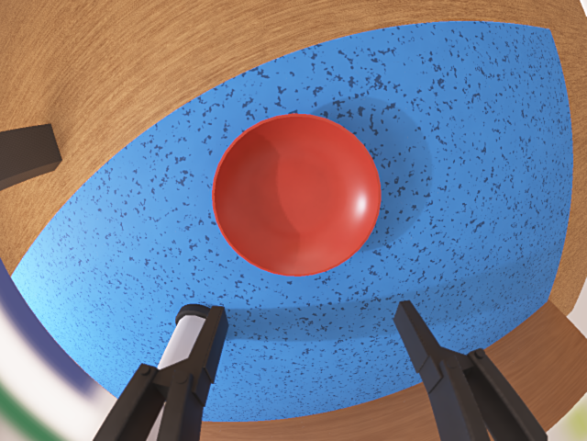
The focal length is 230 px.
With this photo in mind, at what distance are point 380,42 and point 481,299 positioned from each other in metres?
0.502

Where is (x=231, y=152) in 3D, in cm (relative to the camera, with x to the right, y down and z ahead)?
(-6.4, -7.1, 22.9)

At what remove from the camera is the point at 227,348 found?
0.390m

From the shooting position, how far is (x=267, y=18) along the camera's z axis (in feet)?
2.809

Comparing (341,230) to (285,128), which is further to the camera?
(341,230)

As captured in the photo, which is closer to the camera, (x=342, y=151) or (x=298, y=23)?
(x=342, y=151)

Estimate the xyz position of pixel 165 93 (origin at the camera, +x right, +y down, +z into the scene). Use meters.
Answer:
(-0.675, -0.670, 0.982)

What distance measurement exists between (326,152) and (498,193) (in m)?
0.302

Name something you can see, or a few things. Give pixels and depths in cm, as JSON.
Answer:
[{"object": "bowl", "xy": [296, 195], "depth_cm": 27.8}]

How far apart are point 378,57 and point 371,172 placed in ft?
0.471

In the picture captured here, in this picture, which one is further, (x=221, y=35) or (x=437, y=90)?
(x=221, y=35)

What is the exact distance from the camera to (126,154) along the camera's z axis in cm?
25.7

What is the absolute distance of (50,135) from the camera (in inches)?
37.59

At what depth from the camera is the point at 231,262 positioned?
31.7 cm

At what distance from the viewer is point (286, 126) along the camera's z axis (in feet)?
0.751

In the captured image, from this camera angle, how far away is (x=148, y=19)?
0.795 m

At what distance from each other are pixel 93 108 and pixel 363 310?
1.722 meters

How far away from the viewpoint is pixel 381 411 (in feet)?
1.487
